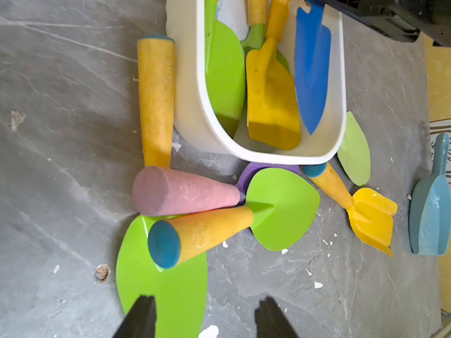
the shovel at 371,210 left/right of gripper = right
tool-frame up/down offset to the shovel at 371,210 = down by 148 millimetres
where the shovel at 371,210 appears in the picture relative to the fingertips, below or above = above
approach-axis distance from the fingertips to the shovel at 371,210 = 241 millimetres
